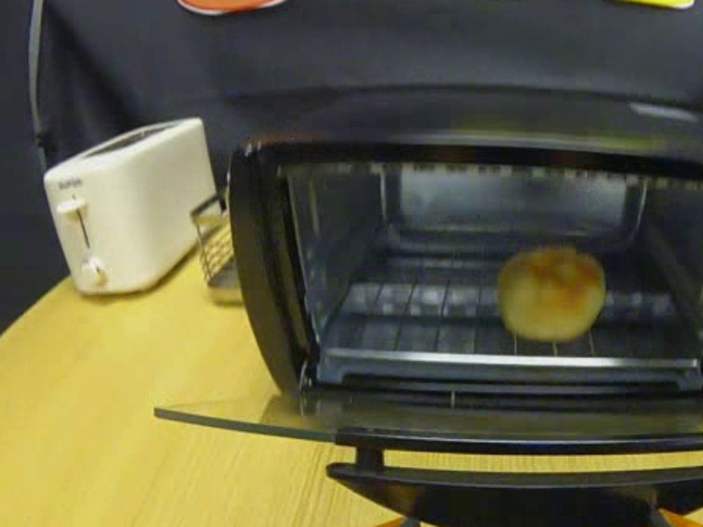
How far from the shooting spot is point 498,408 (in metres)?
0.26

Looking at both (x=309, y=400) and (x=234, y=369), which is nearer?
(x=309, y=400)

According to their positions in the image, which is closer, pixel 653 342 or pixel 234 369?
pixel 653 342

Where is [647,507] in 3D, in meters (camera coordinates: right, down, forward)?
(0.078, 0.079, 0.107)

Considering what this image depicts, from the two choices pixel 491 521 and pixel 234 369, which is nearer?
pixel 491 521

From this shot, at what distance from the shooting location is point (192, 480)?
260 millimetres

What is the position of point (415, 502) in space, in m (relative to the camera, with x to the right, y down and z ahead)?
(0.013, 0.075, 0.126)

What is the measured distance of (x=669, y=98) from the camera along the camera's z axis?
1.734 ft

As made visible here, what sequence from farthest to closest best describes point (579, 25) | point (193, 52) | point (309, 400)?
1. point (193, 52)
2. point (579, 25)
3. point (309, 400)

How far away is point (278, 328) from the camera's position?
285mm

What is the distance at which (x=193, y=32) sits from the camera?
25.44 inches

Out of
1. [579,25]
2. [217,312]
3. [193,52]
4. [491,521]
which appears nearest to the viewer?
[491,521]

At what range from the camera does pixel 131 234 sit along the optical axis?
0.47m

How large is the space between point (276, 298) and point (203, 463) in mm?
120

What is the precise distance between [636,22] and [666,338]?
20.28 inches

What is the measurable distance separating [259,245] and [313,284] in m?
0.05

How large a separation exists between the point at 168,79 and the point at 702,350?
75.7 centimetres

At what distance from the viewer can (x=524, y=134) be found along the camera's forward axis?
0.678 feet

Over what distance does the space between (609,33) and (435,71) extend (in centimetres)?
23.2

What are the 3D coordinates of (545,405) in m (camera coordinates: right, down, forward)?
(0.104, 0.090, 0.252)

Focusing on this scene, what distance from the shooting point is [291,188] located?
261 mm

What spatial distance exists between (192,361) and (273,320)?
0.13 meters

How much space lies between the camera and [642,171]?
0.19m
